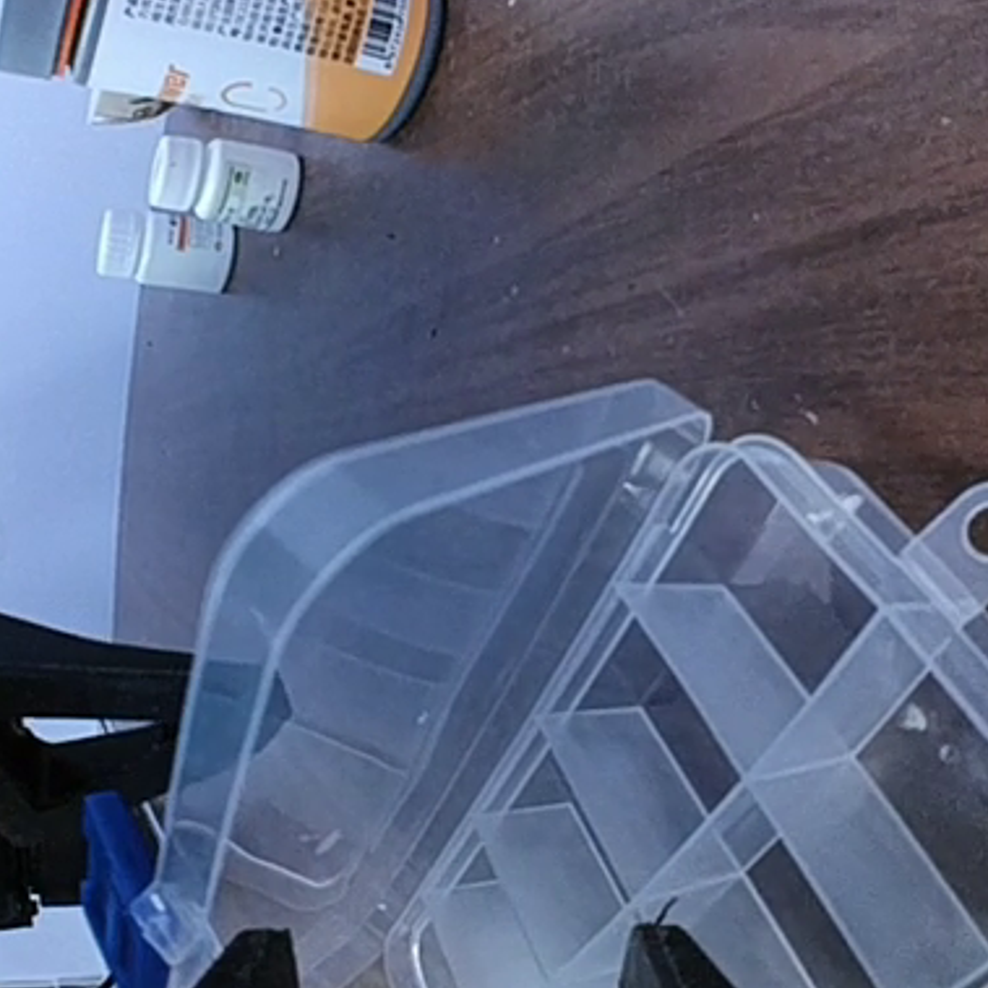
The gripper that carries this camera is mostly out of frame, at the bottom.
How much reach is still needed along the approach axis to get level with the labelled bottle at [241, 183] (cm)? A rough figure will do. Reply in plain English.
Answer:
For the fingertips to be even with the labelled bottle at [241, 183], the arm must advance 24 centimeters.
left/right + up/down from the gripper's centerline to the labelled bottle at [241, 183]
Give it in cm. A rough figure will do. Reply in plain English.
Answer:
Lining up the fingers on the labelled bottle at [241, 183] means moving them 7 centimeters left and 7 centimeters up.
